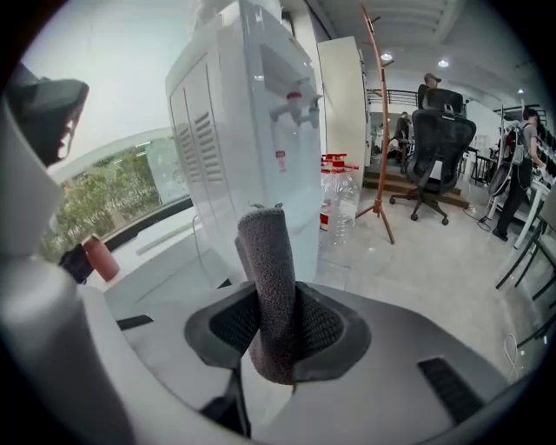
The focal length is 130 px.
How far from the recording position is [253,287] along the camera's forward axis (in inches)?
3.46

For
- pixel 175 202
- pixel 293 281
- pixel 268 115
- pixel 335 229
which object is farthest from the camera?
pixel 335 229

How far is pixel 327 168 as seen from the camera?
1.980 feet

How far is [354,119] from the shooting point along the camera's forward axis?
101.9cm

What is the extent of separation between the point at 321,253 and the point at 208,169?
2.440 feet

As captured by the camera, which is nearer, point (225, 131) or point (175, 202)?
point (225, 131)

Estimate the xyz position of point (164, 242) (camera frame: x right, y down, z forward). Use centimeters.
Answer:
(-39.8, 8.0, 37.0)

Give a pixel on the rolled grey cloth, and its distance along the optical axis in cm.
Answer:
(267, 262), 8.1 cm

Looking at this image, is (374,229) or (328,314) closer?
(328,314)

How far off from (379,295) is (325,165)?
2.303 feet

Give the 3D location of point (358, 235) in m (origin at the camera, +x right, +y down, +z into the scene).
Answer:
(0.587, 0.111, 0.883)

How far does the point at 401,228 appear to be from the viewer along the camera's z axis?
873 mm

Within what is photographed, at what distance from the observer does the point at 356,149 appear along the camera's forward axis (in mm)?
1156

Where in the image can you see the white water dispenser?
(248,131)

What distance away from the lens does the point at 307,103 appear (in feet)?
0.709

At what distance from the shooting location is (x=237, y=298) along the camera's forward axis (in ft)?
0.237

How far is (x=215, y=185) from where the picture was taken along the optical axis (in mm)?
245

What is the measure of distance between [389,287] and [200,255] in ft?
2.906

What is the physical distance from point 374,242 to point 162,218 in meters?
1.274
